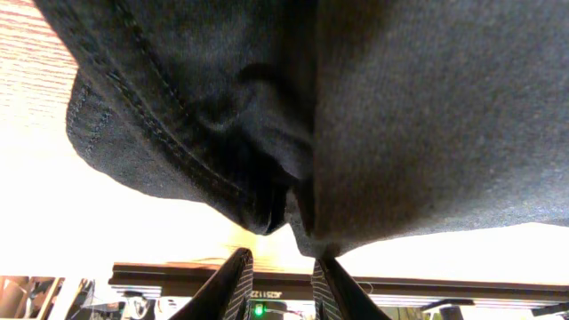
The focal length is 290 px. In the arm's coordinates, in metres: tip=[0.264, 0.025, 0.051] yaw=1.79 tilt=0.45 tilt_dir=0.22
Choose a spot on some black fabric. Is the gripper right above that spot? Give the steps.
Black fabric: pixel (368, 114)
Going straight down, the gripper lands at: (284, 128)
Error right in the picture ≈ 0.023 m
Error up in the picture ≈ 0.041 m
Picture right, in the arm's axes = (cos(yaw), sin(yaw)) = (cos(1.79), sin(1.79)) = (-0.217, 0.976)
Picture up, in the arm's axes = (-sin(yaw), cos(yaw)) = (-0.976, -0.217)
Move = error right * picture right + error up * picture up = 0.023 * (-0.217, 0.976) + 0.041 * (-0.976, -0.217) = (-0.045, 0.014) m
Goal = tip + move = (0.264, 0.025) + (-0.045, 0.014) = (0.219, 0.039) m
Length of the move = sqrt((-0.045)^2 + 0.014^2) = 0.047 m
Lined up (within 0.02 m)? 0.047 >= 0.02, so no
